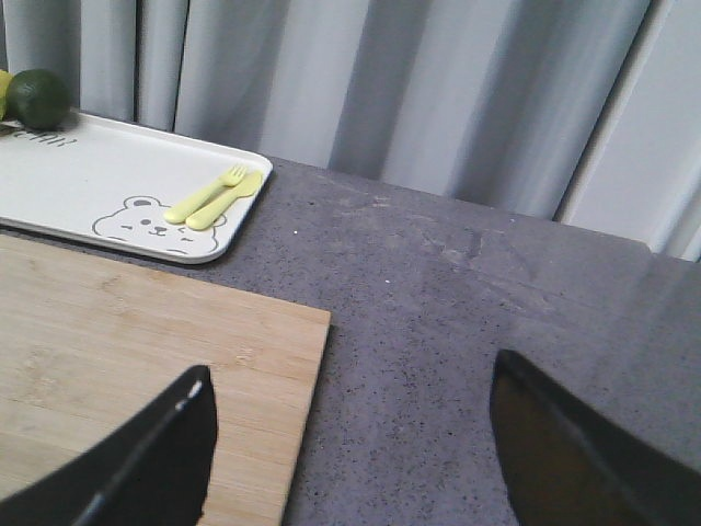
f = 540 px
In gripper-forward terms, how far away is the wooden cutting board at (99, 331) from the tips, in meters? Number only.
0.231
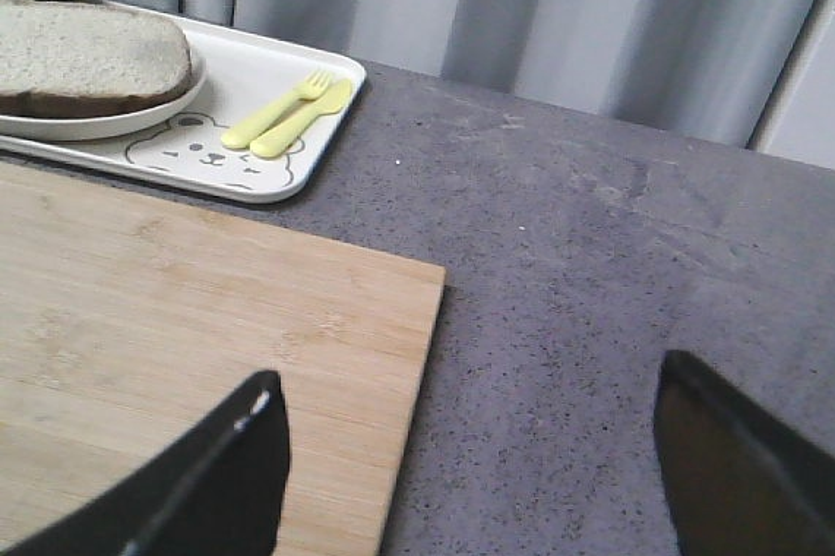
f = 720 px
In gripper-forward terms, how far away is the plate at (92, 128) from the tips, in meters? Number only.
0.370
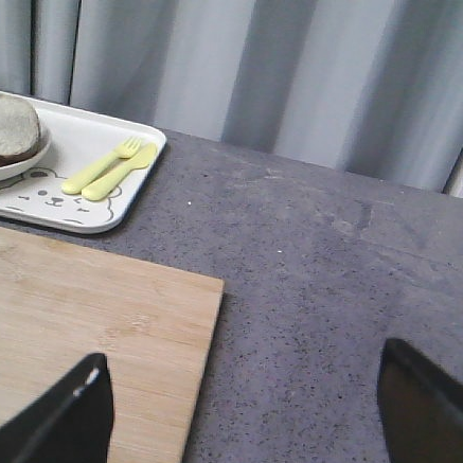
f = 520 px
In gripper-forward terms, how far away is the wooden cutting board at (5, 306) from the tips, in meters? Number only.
0.226
